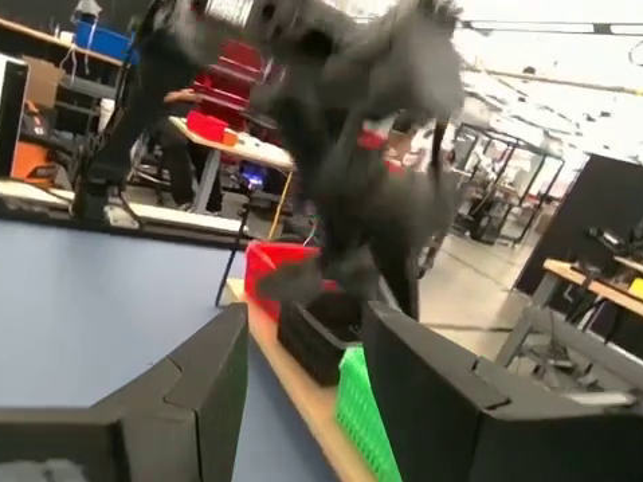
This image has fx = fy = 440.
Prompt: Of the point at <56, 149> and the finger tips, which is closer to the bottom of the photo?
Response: the finger tips

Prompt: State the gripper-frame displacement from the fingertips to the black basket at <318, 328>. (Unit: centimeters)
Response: 5 right, 18 down, 28 forward

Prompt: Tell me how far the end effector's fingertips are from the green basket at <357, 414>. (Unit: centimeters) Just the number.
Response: 30

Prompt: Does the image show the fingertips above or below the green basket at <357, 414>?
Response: above

